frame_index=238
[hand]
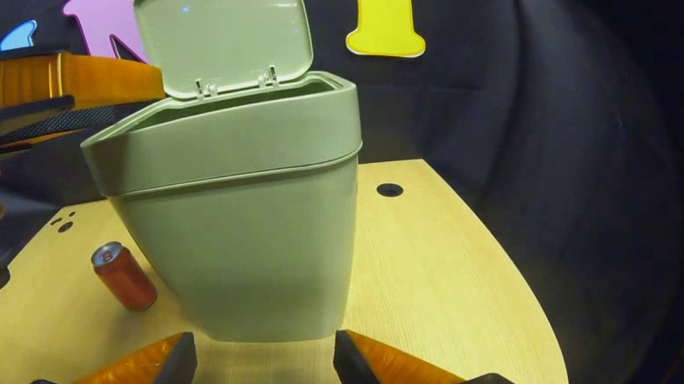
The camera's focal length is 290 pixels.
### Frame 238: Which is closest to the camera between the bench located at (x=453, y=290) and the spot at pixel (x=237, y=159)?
the spot at pixel (x=237, y=159)

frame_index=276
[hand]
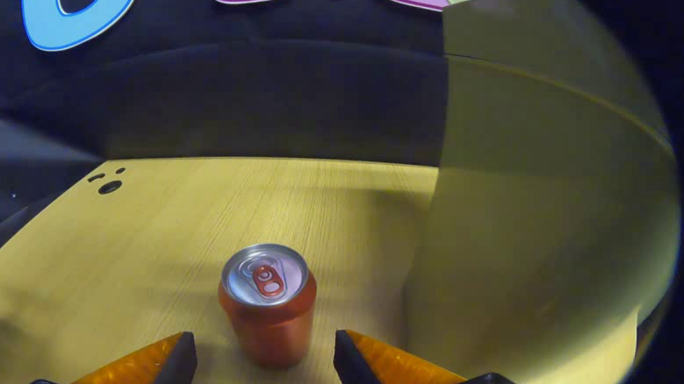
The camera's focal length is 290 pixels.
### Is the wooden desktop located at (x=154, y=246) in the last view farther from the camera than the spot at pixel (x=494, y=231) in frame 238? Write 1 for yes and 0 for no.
0

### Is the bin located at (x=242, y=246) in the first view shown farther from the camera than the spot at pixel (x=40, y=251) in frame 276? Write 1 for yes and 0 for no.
0

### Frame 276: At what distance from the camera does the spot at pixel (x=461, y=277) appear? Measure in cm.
15.0 centimetres

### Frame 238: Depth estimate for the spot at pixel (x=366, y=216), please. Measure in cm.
48.7 centimetres

